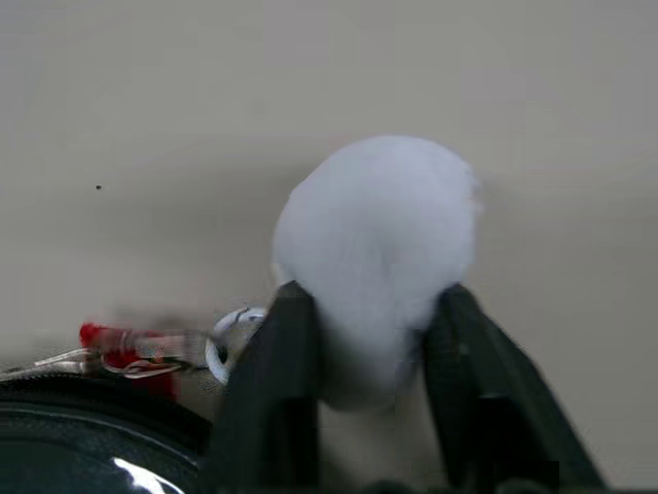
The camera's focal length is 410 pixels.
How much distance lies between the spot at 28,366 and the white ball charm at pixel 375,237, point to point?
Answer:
approximately 0.102m
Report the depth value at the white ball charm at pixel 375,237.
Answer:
approximately 0.077m
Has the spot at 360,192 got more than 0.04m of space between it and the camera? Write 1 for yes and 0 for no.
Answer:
1
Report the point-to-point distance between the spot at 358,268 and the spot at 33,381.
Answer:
approximately 0.090m
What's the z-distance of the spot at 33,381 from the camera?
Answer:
approximately 0.103m
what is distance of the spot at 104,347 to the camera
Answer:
approximately 0.106m
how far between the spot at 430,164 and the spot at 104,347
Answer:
approximately 0.093m
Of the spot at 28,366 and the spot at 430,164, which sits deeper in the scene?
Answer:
the spot at 28,366
